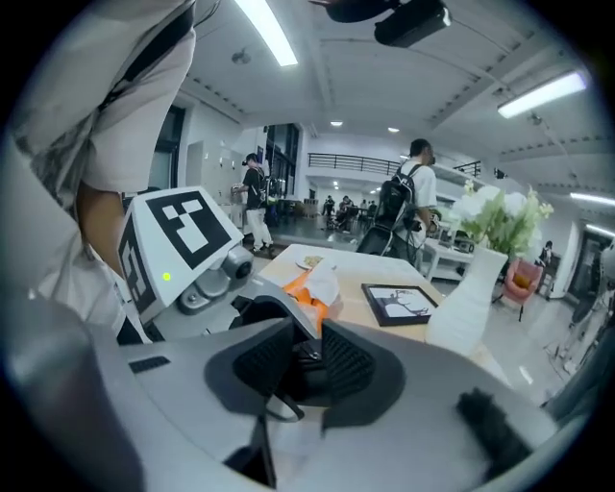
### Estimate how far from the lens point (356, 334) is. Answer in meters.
0.075

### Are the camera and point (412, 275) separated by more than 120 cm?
No

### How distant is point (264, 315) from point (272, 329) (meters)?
0.060

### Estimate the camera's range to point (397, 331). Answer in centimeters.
24.8

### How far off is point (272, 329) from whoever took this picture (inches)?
3.4

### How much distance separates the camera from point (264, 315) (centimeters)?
14.0

